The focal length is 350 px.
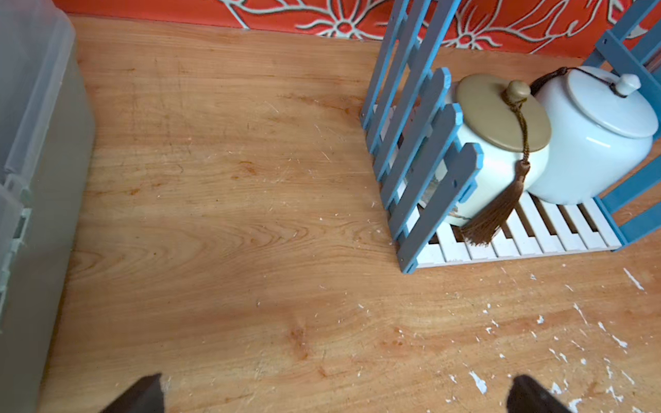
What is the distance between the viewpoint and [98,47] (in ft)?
1.400

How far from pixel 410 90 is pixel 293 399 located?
0.263 metres

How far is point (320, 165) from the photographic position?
404 millimetres

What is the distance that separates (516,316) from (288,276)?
23.3 cm

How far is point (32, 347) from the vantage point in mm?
231

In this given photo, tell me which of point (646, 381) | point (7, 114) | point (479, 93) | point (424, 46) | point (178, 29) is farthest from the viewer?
point (178, 29)

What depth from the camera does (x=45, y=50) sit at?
256 mm

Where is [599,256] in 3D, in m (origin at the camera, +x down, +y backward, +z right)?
(0.056, -0.418, 0.325)

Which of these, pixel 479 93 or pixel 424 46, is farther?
pixel 479 93

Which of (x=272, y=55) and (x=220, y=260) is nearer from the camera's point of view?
(x=220, y=260)

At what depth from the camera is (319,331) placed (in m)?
0.309

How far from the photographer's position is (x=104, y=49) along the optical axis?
427 millimetres

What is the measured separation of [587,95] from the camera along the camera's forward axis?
34.2 cm

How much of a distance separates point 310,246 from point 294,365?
10.4 centimetres

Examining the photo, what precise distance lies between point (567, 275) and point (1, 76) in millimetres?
530

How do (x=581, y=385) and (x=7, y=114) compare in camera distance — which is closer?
(x=7, y=114)

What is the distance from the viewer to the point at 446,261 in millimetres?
353

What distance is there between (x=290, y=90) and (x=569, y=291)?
0.398m

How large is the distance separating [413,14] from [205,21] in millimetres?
349

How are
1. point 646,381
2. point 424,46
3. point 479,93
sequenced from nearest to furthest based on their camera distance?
point 424,46, point 479,93, point 646,381

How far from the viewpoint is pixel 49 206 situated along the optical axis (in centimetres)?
24.8

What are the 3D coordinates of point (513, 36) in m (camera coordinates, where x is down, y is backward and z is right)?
(-0.300, -0.641, 0.345)

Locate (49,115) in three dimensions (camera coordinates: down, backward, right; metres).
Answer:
(-0.059, -0.237, -0.193)
